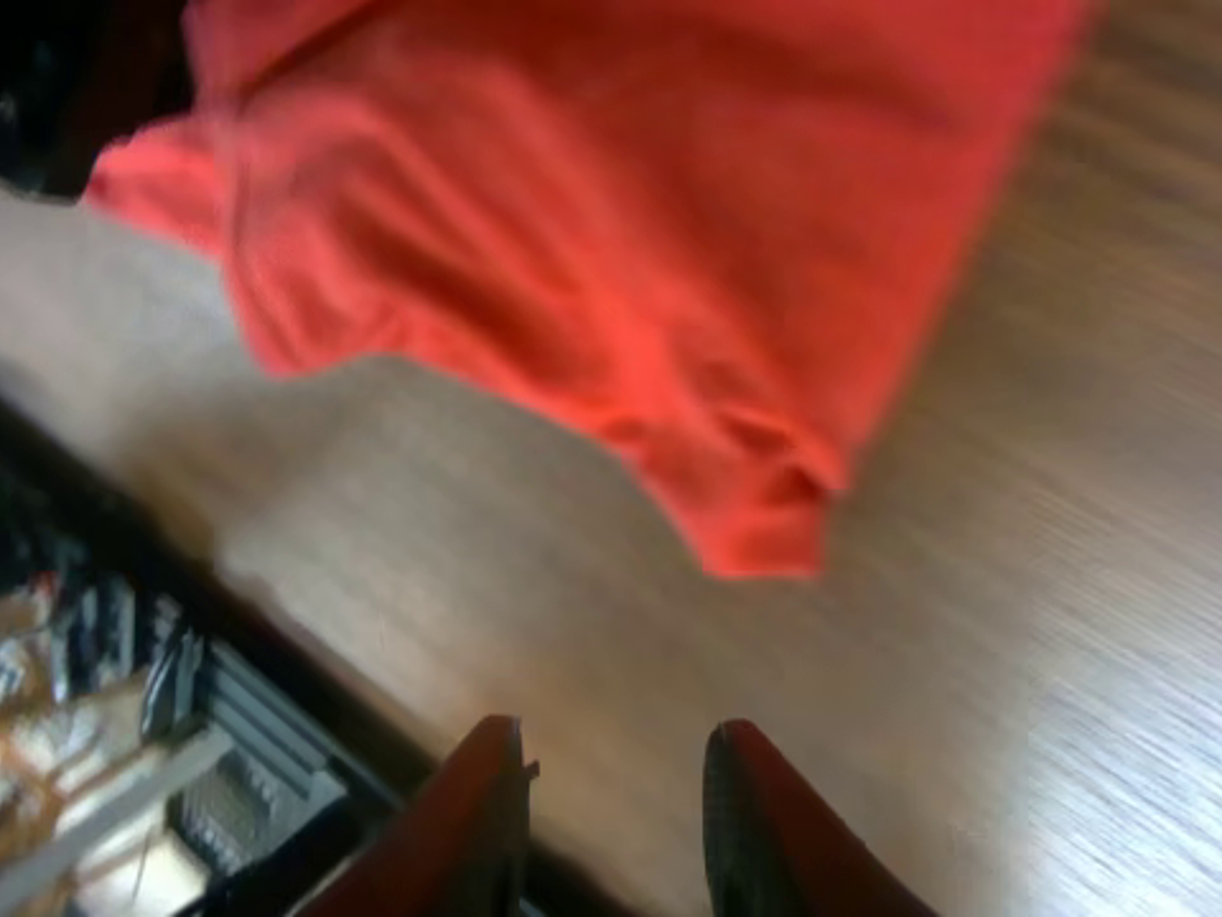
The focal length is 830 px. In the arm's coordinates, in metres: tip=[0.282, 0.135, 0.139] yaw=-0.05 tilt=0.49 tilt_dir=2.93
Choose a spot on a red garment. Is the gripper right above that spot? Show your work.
Red garment: pixel (625, 205)
Where the gripper would land: (882, 417)
Error right in the picture ≈ -0.072 m
Error up in the picture ≈ 0.052 m
Picture right, in the arm's axes = (cos(yaw), sin(yaw)) = (cos(-0.05), sin(-0.05)) = (0.999, -0.050)
Picture up, in the arm's axes = (-sin(yaw), cos(yaw)) = (0.050, 0.999)
Move = error right × picture right + error up × picture up = -0.072 × (0.999, -0.050) + 0.052 × (0.050, 0.999) = (-0.069, 0.056) m
Goal = tip + move = (0.282, 0.135) + (-0.069, 0.056) = (0.213, 0.191) m
Distance to move = √((-0.069)² + 0.056²) = 0.089 m
Lined up (within 0.02 m)? 0.089 ≥ 0.02, so no
